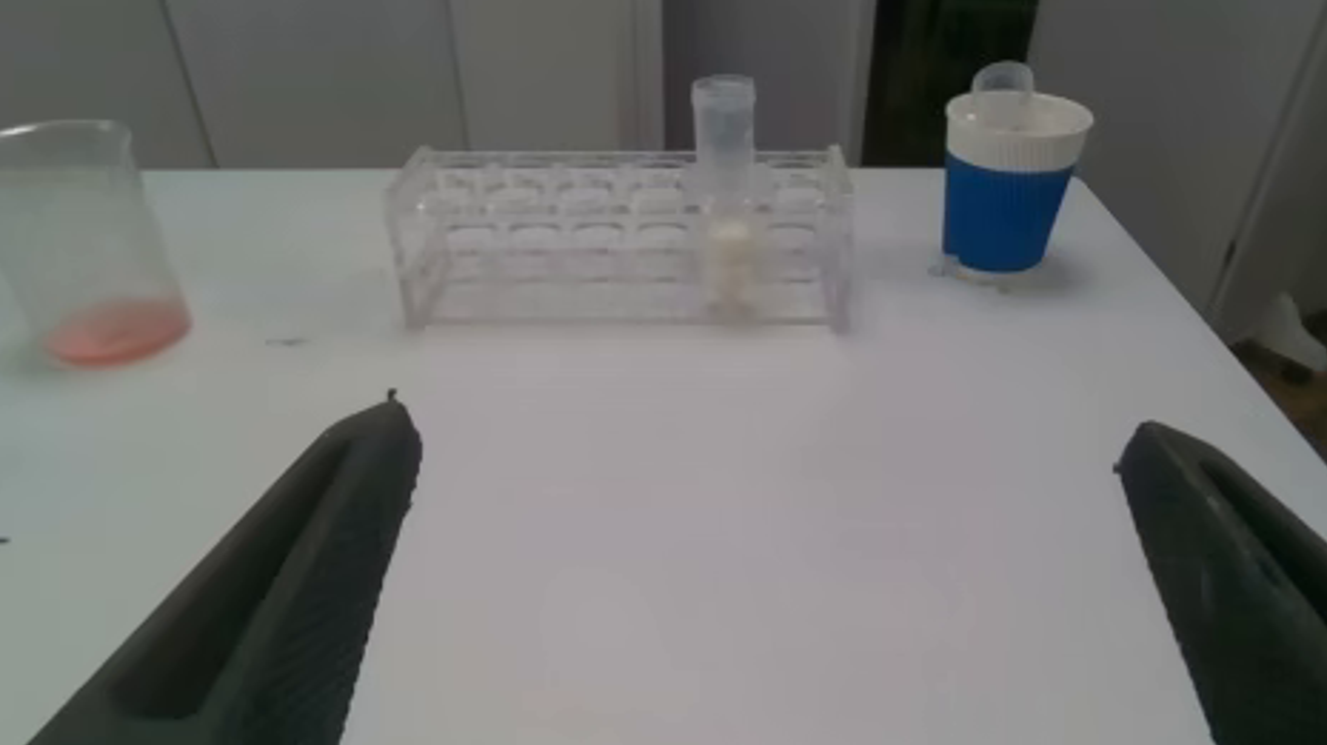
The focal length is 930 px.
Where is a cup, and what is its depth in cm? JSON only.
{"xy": [49, 178], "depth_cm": 42.0}
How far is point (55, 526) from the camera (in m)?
0.38
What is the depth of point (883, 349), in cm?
48.1
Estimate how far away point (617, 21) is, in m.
1.05
